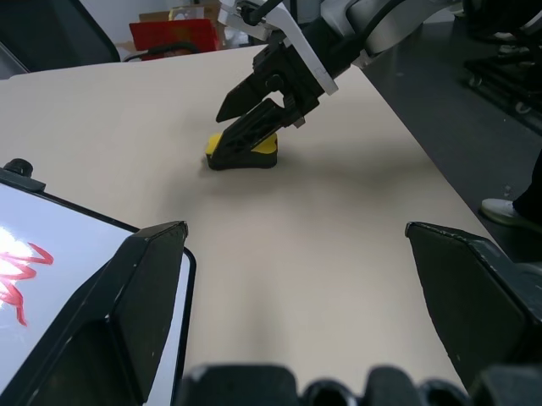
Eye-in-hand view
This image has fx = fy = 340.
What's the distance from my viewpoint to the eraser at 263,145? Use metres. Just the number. 0.317
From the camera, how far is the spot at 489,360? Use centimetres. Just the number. 6.6
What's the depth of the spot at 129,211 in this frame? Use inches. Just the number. 10.9
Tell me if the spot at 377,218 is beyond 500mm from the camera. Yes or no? No.
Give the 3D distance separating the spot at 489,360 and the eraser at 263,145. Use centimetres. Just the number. 27.0
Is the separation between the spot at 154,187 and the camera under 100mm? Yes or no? No.
